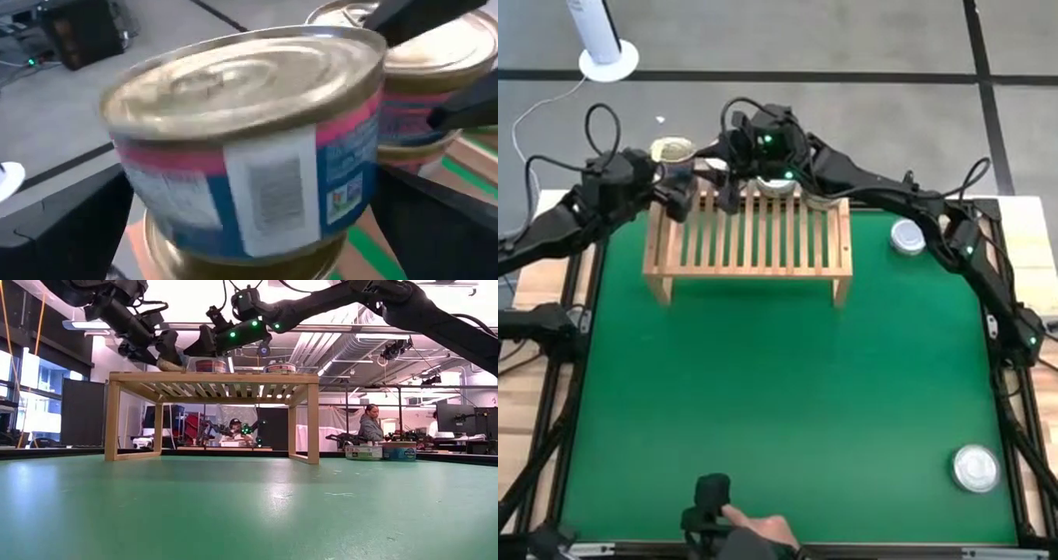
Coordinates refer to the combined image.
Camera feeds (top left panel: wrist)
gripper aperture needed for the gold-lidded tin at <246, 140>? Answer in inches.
around 2.7 in

